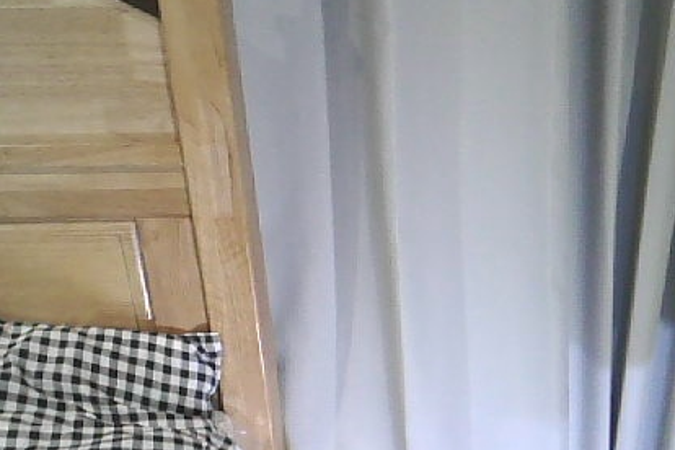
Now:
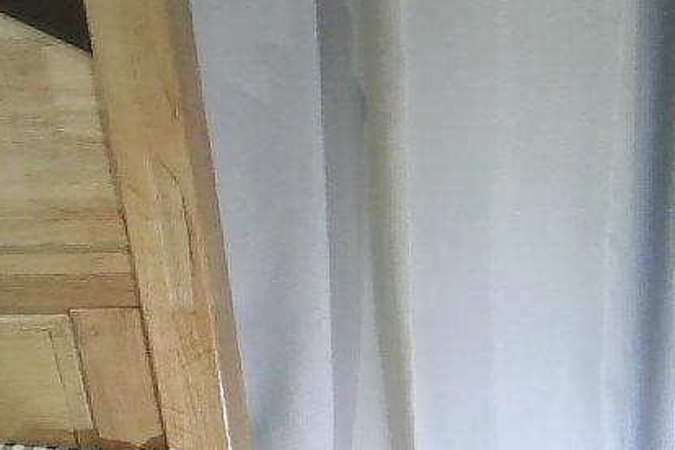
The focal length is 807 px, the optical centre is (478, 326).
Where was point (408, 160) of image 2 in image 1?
[394, 103]
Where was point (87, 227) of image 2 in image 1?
[151, 152]
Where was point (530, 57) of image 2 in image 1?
[487, 24]
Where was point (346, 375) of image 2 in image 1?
[346, 282]
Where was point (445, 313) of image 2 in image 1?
[424, 227]
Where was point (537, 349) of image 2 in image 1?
[497, 258]
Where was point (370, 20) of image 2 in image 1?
out of view
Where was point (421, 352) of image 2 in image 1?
[406, 257]
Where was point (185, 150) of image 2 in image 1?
[227, 91]
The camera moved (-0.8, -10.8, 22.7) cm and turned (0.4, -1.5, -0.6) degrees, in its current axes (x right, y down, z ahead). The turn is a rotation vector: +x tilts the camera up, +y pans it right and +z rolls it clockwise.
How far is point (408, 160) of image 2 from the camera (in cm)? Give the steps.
In image 1: (394, 103)
Lens distortion: small
Without the rotation = (394, 103) rotated by (-0.4, 1.5, 0.6) degrees = (418, 109)
Parallax in y = 109 - 160 = -51 px
Pixels from centre = 109 - 326 = -217 px
Depth = (focal length * move down - pixels from centre * move ahead) / parallax = (807 * (-10.8) - (-217) * 22.7) / (-51) = (-8715.6 - (-4925.9)) / (-51) = -3789.7 / (-51) = 74.3 cm
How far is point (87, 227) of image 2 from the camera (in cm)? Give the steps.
In image 1: (151, 152)
Lens distortion: small
Without the rotation = (151, 152) rotated by (-0.4, 1.5, 0.6) degrees = (178, 156)
Parallax in x = 178 - 87 = 91 px
Pixels from centre = 178 - 478 = -300 px
Depth = (focal length * move right - pixels from centre * move ahead) / parallax = (807 * (-0.8) - (-300) * 22.7) / 91 = (-645.6 - (-6810)) / 91 = 6164.4 / 91 = 67.7 cm
